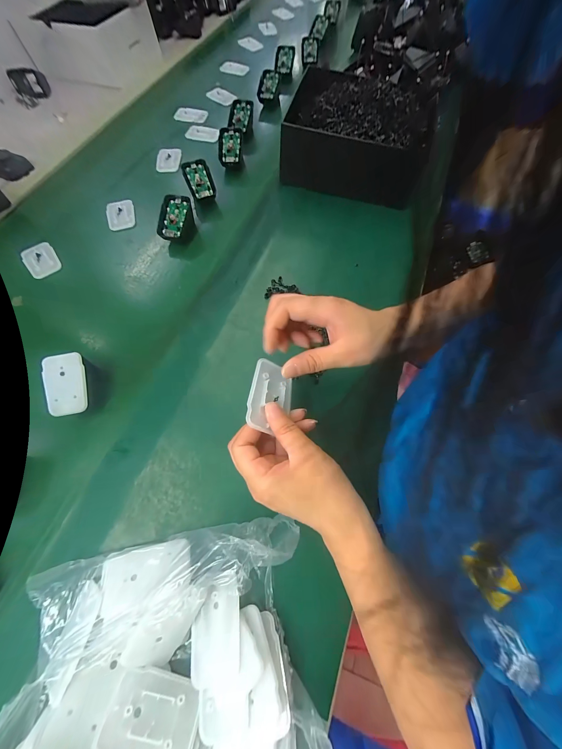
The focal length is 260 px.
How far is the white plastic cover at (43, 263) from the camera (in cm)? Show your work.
Endpoints: (33, 245), (49, 276)
Physical span ~ 5.4 cm
Span in the image = sqrt((49 - 33)**2 + (276 - 245)**2) = 35 px
Depth = focal length * physical span / span in the image = 260 * 5.4 / 35 = 40.1 cm
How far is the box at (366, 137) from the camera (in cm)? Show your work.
Endpoints: (282, 121), (428, 152)
Physical span ~ 25.2 cm
Span in the image = sqrt((428 - 282)**2 + (152 - 121)**2) = 149 px
Depth = focal length * physical span / span in the image = 260 * 25.2 / 149 = 44.0 cm
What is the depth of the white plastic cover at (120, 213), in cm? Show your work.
Endpoints: (117, 201), (124, 230)
Physical span ~ 5.1 cm
Span in the image = sqrt((124 - 117)**2 + (230 - 201)**2) = 30 px
Depth = focal length * physical span / span in the image = 260 * 5.1 / 30 = 44.2 cm
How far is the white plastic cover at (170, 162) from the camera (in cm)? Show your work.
Endpoints: (156, 160), (180, 160)
Physical span ~ 4.8 cm
Span in the image = 180 - 156 = 24 px
Depth = focal length * physical span / span in the image = 260 * 4.8 / 24 = 52.0 cm
